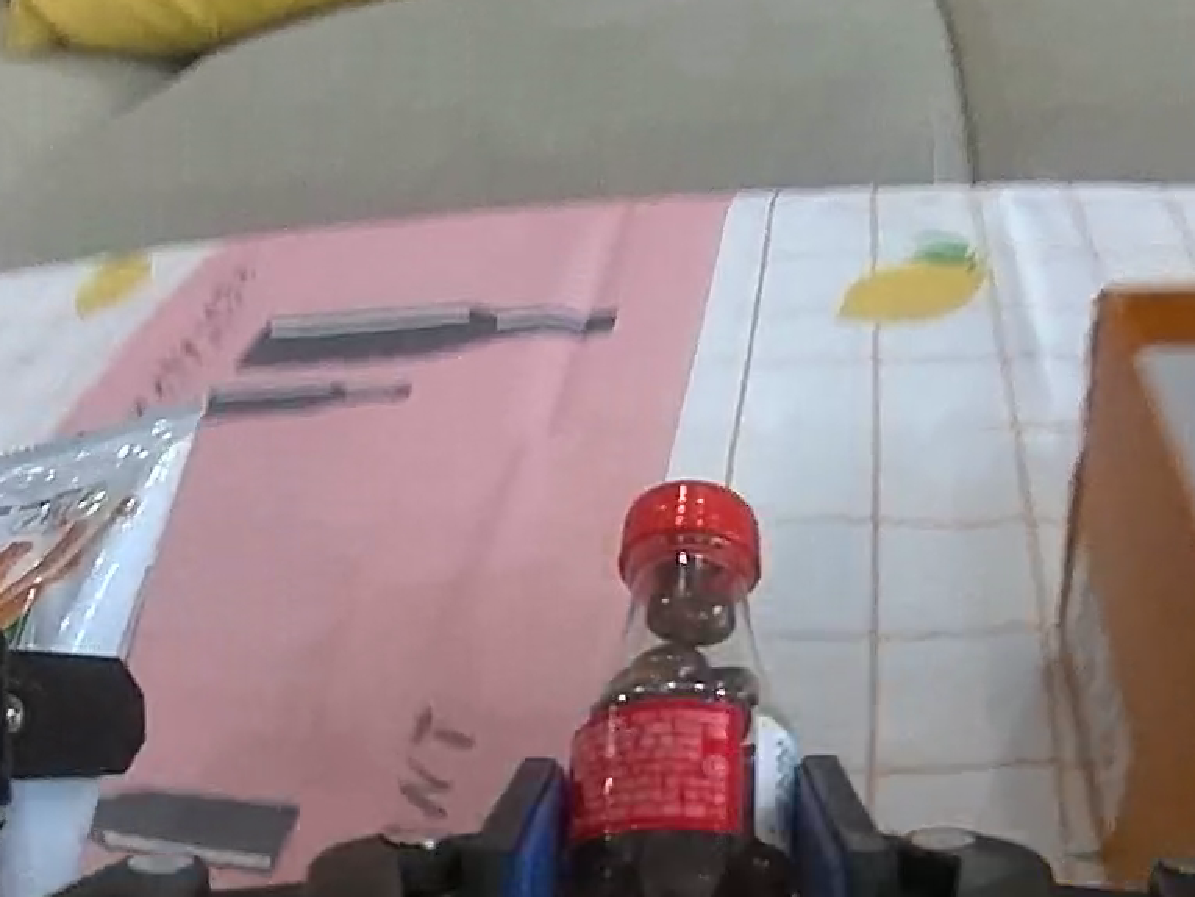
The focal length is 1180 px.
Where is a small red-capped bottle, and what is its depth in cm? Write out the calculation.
Pixel: (678, 754)
Edges: (570, 774), (793, 785)
Span in pixels = √((793 − 570)² + (785 − 774)²) = 223 px
Physical span ≈ 2.5 cm
Distance from the camera = focal length × physical span / span in pixels = 1180 × 2.5 / 223 = 13.2 cm
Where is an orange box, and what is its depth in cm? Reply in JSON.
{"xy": [1170, 707], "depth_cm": 20.0}
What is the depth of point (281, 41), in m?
0.881
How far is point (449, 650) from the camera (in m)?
0.336
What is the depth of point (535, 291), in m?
0.502
